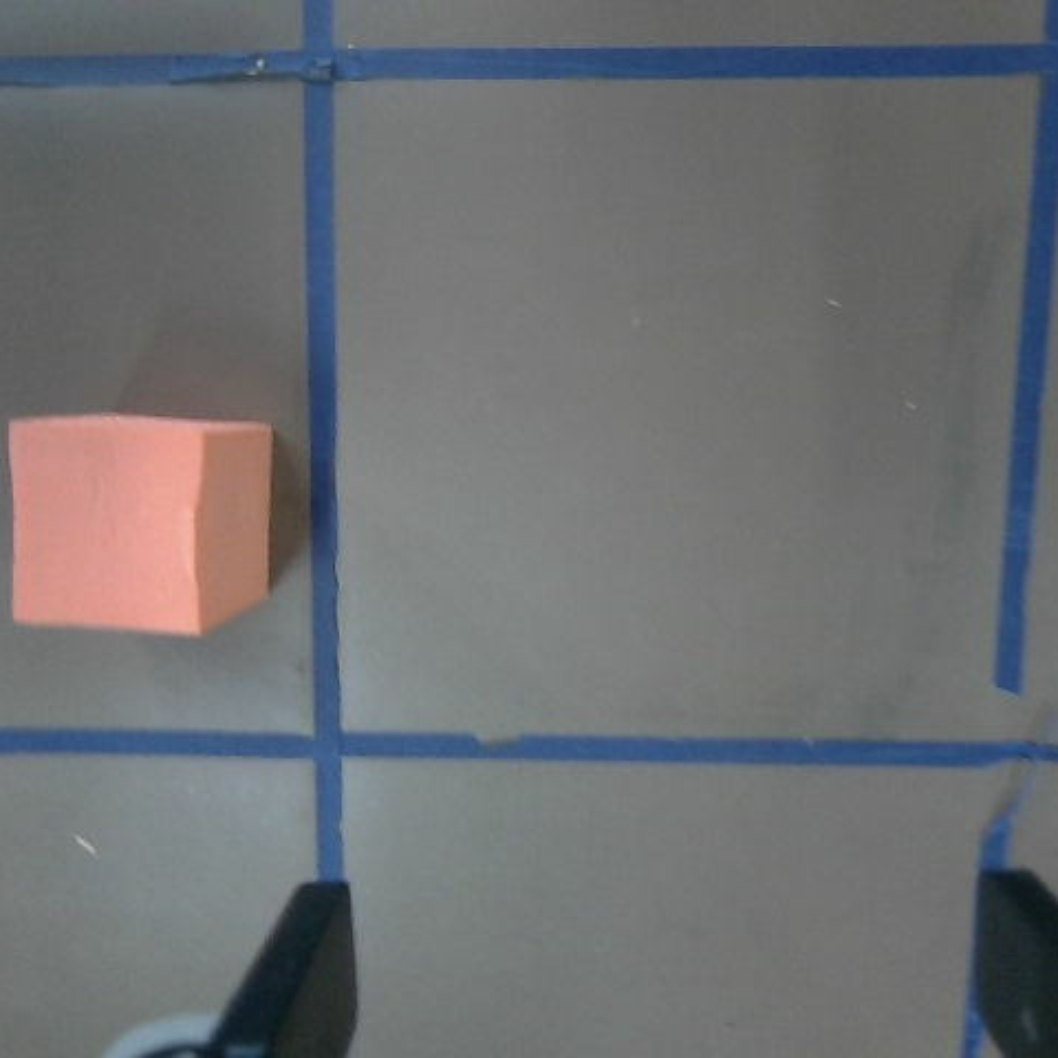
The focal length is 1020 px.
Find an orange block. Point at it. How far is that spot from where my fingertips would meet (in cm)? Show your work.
Where the fingertips would meet: pixel (658, 900), depth ≈ 16.0 cm
Orange block: pixel (139, 512), depth ≈ 30.2 cm
Forward = object depth − fingertip depth = 30.2 − 16.0 = 14.2 cm
Right of the fingertips ≈ -14.2 cm
Down from the fingertips ≈ -6.4 cm
Distance = √(forward² + right² + down²) = √(14.2² + (-14.2)² + (-6.4)²) = 21.1 cm
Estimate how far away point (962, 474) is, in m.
0.352
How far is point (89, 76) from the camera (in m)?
0.343
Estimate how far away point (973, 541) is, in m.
0.356
